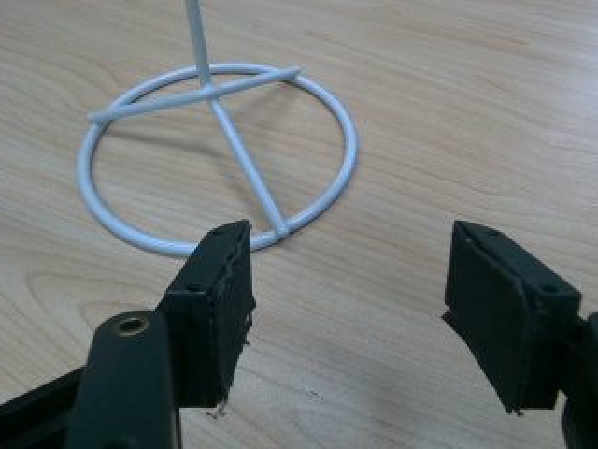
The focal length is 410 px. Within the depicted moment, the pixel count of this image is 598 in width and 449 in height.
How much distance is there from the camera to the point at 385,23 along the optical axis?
28.7 centimetres

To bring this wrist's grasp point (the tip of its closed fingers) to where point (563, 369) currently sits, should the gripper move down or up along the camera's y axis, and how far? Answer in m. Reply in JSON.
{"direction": "down", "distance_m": 0.019}

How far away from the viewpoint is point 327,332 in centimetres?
14.8

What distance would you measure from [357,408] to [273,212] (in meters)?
0.08

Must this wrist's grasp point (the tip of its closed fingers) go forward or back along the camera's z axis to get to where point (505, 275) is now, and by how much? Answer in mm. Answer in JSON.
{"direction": "back", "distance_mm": 37}

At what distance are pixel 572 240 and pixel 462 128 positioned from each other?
8.1cm

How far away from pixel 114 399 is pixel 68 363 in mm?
110

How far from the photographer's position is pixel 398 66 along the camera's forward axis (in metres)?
0.25

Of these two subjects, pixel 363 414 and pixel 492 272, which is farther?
pixel 363 414

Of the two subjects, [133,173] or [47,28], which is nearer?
[133,173]

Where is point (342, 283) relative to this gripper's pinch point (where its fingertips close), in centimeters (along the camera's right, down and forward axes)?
(0.4, 1.7, 4.8)

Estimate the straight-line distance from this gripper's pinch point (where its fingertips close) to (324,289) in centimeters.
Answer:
5.1

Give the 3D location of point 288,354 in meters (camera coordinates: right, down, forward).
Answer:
(-0.003, 0.046, 0.144)

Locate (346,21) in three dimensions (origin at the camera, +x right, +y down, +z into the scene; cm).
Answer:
(3.4, -14.5, 28.8)

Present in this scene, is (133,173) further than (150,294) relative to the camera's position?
Yes

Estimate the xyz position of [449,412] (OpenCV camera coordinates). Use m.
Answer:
(0.049, 0.062, 0.131)

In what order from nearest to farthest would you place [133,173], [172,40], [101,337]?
[101,337] < [133,173] < [172,40]

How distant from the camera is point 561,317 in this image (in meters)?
0.07

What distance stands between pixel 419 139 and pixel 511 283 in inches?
5.97

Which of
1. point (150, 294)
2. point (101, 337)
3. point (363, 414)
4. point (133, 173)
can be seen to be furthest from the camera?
point (133, 173)

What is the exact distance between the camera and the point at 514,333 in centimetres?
7.2

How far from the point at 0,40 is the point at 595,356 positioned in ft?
1.15

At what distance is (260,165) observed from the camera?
20.1cm

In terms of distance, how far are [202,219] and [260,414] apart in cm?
8.5

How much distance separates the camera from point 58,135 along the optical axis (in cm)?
21.4

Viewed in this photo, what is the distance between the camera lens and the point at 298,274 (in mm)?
163

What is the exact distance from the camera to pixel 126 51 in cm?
26.4
